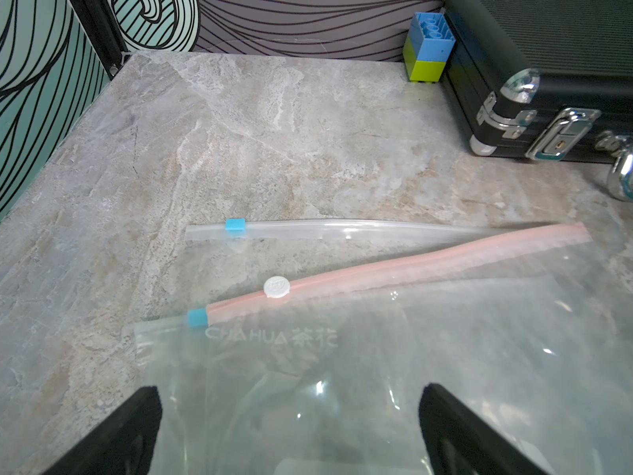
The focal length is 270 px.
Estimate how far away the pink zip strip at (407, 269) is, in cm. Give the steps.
Actual size: about 27.0 cm
Edges: (207, 313), (586, 230)
Size in the image = sqrt((586 - 207)^2 + (313 - 230)^2) = 388 px
Depth = focal length * actual size / size in the image = 270 * 27.0 / 388 = 18.8 cm
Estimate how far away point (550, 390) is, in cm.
14.7
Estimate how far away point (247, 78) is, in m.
0.32
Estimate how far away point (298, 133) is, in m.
0.27
